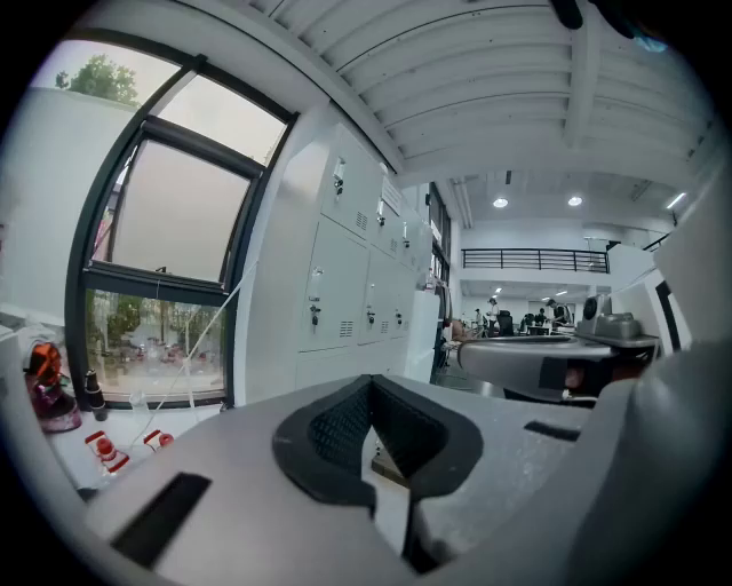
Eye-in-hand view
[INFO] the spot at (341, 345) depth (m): 0.648
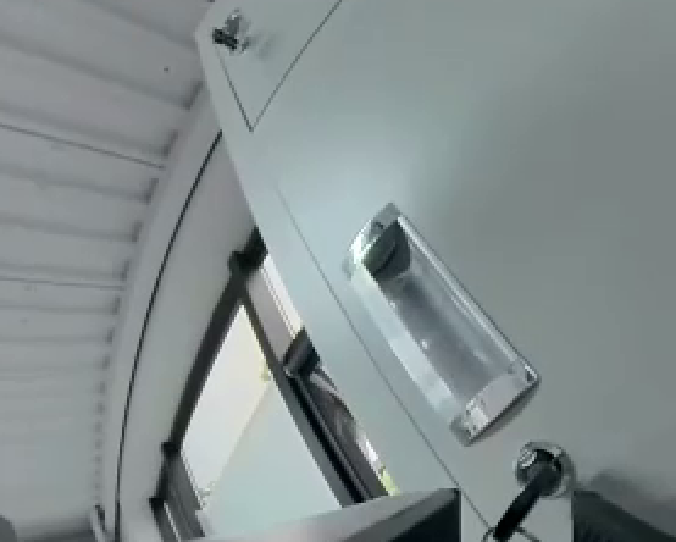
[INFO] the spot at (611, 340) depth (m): 0.090
